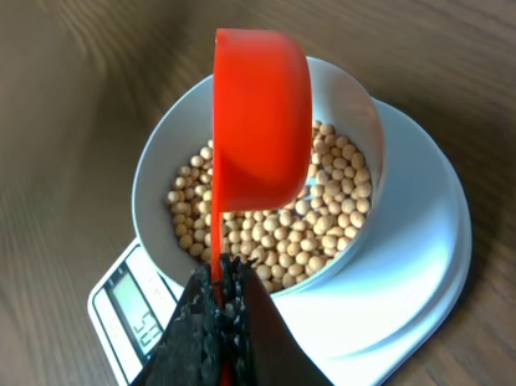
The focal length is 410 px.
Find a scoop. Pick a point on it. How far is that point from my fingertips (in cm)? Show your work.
Where the fingertips would meet: pixel (211, 308), depth ~ 9.5 cm
Scoop: pixel (261, 77), depth ~ 11.9 cm
Forward = object depth - fingertip depth = 11.9 - 9.5 = 2.4 cm
Right of the fingertips ~ 1.5 cm
Down from the fingertips ~ -5.9 cm
Distance = sqrt(forward**2 + right**2 + down**2) = sqrt(2.4**2 + 1.5**2 + (-5.9)**2) = 6.5 cm
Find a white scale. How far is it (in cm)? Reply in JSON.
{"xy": [361, 319], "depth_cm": 17.2}
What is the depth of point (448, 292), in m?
0.173
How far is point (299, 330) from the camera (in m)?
0.183
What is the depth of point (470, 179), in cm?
21.0
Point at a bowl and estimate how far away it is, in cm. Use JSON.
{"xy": [345, 108], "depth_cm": 18.6}
